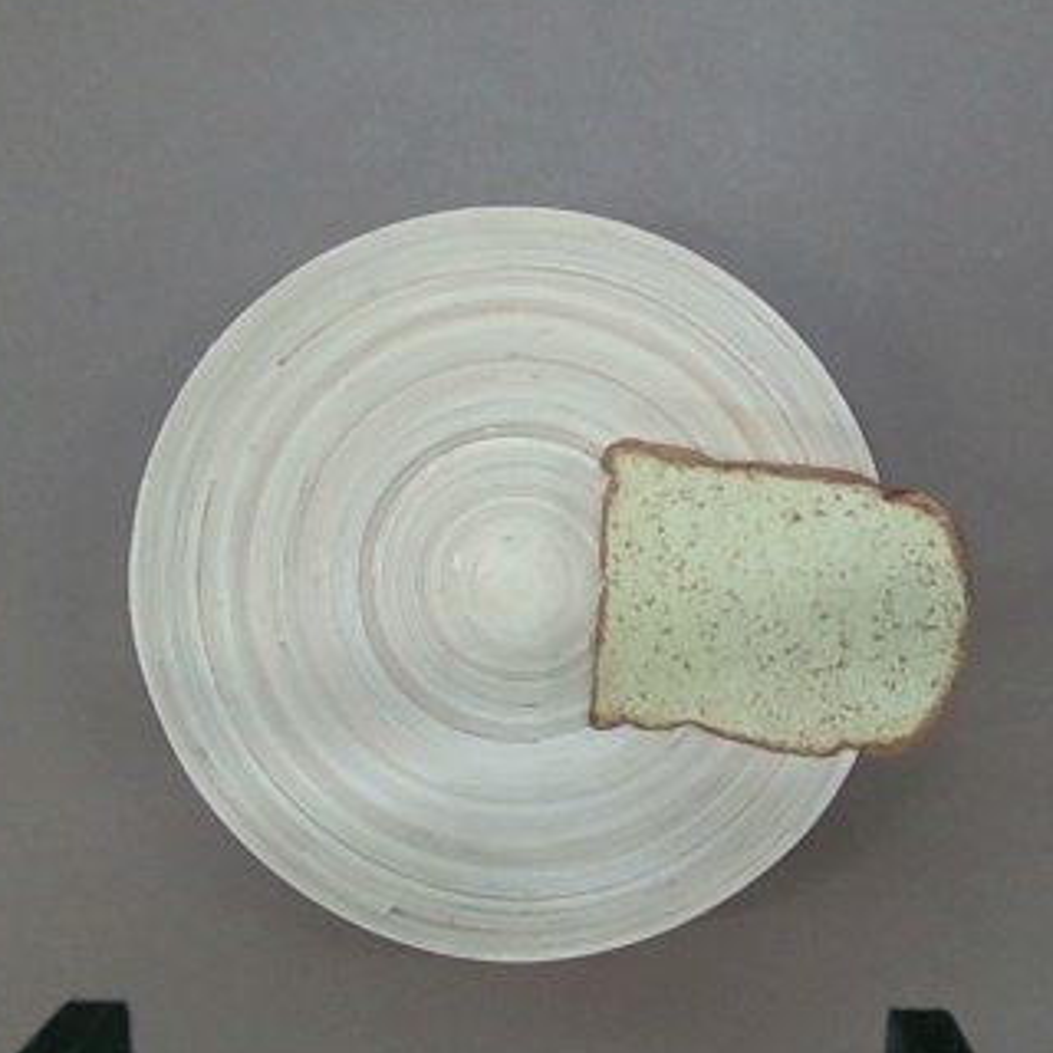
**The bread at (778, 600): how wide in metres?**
The bread at (778, 600): about 0.139m.

